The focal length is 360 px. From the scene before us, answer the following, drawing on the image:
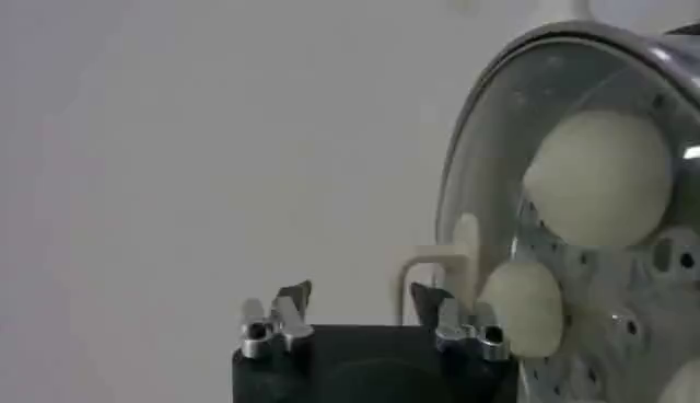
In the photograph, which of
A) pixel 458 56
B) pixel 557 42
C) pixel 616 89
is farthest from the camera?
pixel 458 56

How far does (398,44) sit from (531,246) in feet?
1.14

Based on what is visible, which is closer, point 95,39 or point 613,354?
point 613,354

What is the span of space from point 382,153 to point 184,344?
1.295ft

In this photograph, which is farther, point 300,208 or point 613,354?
point 300,208

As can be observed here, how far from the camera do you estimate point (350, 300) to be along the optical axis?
51.3 cm

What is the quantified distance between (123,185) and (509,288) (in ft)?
1.68

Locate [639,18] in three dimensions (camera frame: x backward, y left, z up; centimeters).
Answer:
(-36.4, -29.6, 18.6)

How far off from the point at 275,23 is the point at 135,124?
0.24 metres

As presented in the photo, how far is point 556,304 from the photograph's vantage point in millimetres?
246

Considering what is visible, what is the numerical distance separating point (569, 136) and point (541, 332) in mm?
137

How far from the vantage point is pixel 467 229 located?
0.25 m

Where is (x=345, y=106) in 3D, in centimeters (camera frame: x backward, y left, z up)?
(-51.0, 0.4, 13.4)

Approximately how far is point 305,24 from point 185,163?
260 millimetres

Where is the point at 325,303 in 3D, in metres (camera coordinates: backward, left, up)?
(-0.514, 0.032, -0.145)

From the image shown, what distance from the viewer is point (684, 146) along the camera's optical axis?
164mm

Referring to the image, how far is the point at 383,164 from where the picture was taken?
512mm

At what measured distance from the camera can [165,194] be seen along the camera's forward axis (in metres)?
0.51

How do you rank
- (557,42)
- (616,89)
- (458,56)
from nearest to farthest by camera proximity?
(557,42) → (616,89) → (458,56)

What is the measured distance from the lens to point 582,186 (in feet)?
0.60

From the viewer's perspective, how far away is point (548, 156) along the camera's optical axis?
19.6 centimetres

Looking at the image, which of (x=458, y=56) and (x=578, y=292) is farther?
(x=458, y=56)

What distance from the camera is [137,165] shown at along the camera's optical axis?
1.679 ft
